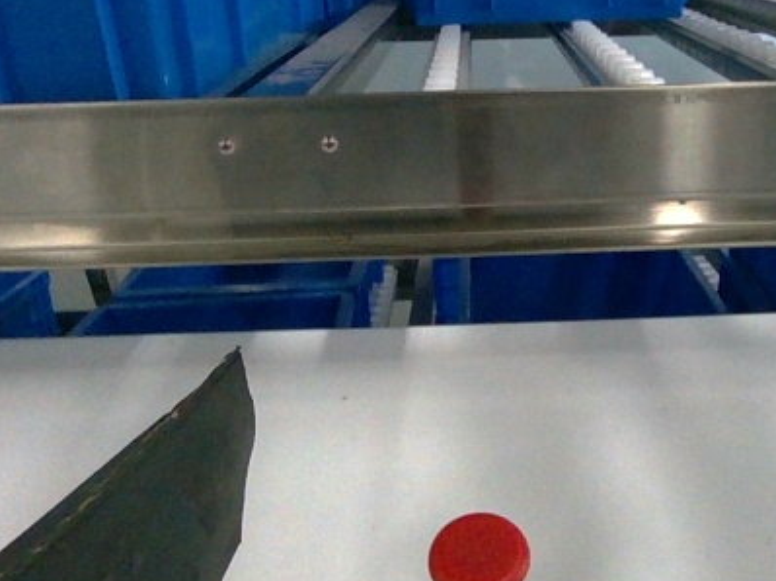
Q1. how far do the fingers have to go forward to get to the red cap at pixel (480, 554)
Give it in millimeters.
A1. About 117 mm along the axis.

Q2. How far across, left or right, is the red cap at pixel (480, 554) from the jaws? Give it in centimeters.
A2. Roughly 1.7 cm left.

